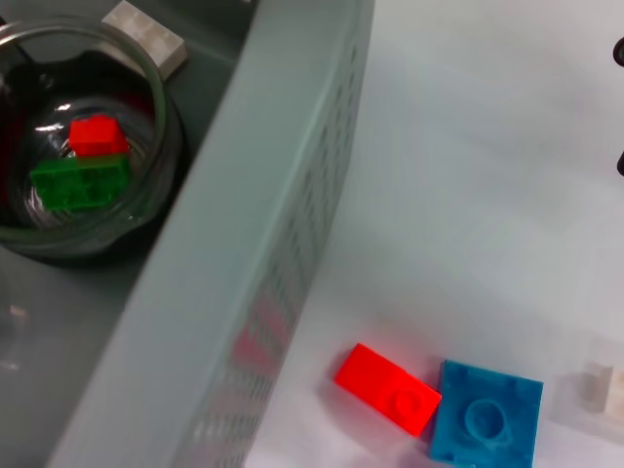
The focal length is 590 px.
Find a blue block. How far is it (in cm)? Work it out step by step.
Position in the image: (488, 409)
Endpoints: (437, 410), (537, 425)
Span in pixels = sqrt((537 - 437)^2 + (425 - 410)^2) = 101 px
True span ≈ 3.1 cm
Depth = focal length * true span / span in pixels = 590 * 3.1 / 101 = 18.1 cm
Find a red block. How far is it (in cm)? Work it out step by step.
Position in the image: (408, 402)
Endpoints: (346, 361), (430, 417)
Span in pixels = sqrt((430 - 346)^2 + (417 - 361)^2) = 101 px
True span ≈ 3.2 cm
Depth = focal length * true span / span in pixels = 590 * 3.2 / 101 = 18.7 cm
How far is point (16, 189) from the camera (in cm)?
20.7
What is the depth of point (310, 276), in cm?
19.9
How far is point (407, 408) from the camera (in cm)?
18.7
